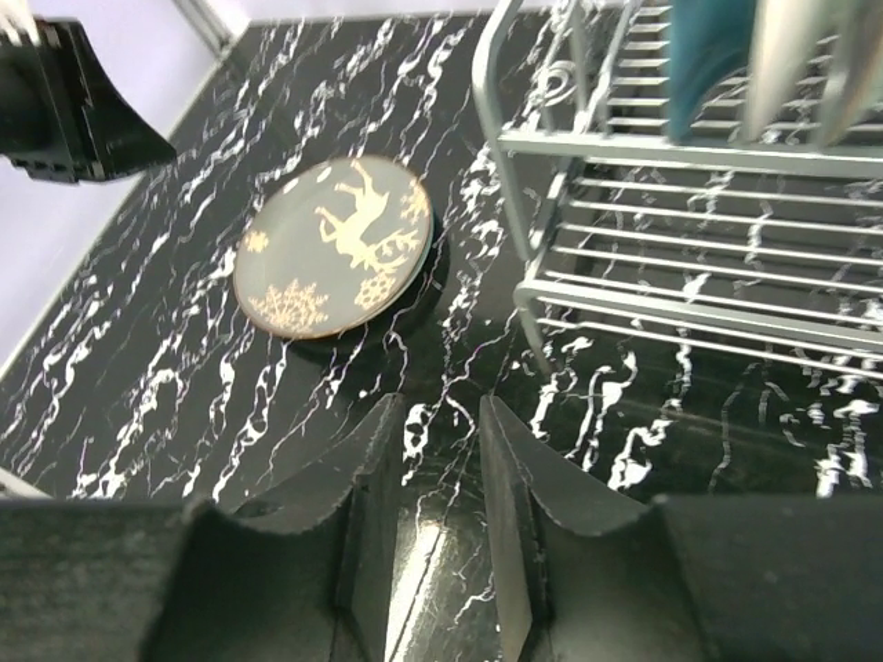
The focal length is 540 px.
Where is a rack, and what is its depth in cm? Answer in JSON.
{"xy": [712, 242], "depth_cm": 44.1}
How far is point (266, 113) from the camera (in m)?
0.716
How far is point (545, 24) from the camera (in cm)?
62.4
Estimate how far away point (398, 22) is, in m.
0.716
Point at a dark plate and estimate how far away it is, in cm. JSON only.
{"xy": [333, 248], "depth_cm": 54.3}
